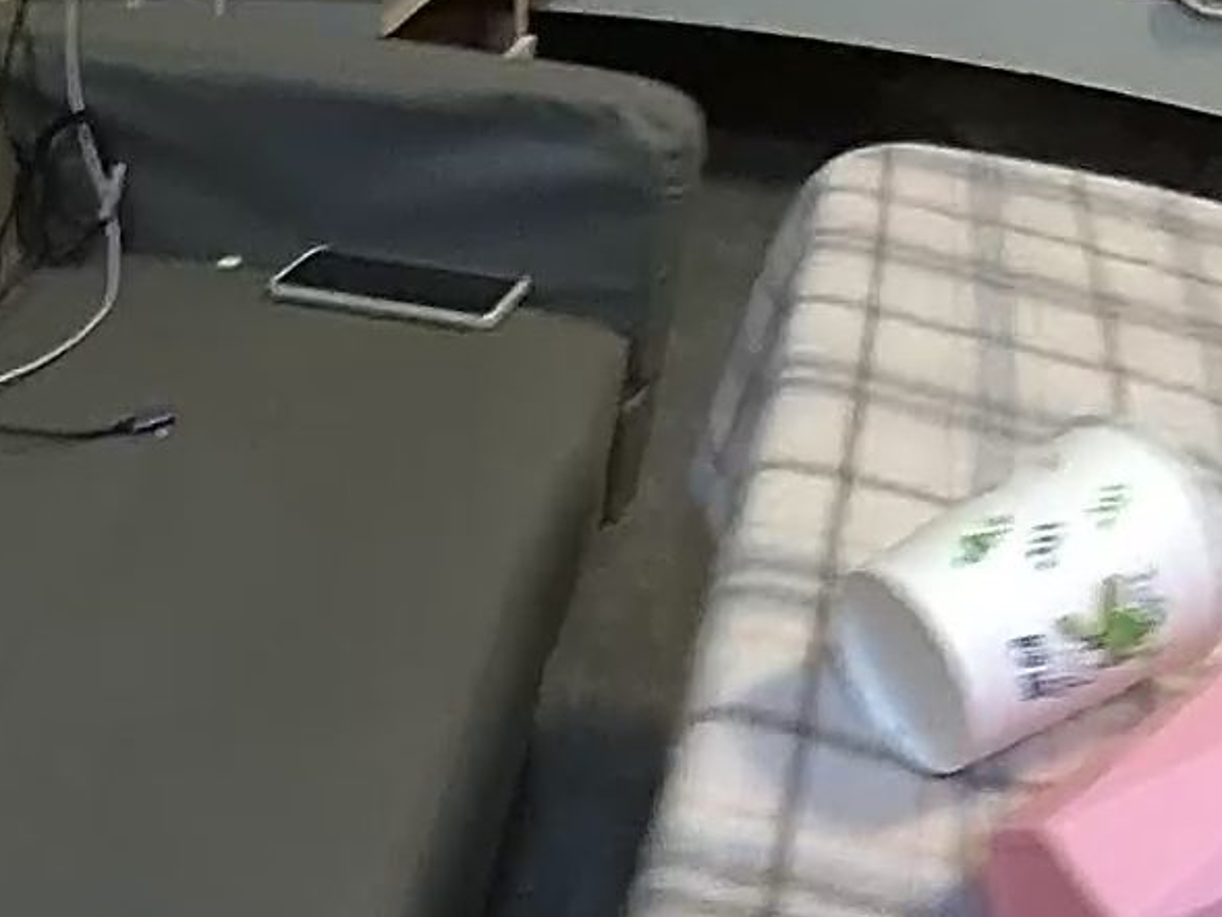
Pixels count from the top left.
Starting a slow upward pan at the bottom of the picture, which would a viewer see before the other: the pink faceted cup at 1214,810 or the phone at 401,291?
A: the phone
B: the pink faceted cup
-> B
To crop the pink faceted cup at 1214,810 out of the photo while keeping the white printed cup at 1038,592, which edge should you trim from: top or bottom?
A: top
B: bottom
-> B
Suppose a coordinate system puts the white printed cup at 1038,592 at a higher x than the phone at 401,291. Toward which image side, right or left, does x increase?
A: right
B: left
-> A
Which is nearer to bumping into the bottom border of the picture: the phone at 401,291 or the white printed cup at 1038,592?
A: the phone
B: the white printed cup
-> B
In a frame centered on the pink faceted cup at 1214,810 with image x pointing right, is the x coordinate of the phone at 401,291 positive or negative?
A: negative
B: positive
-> A
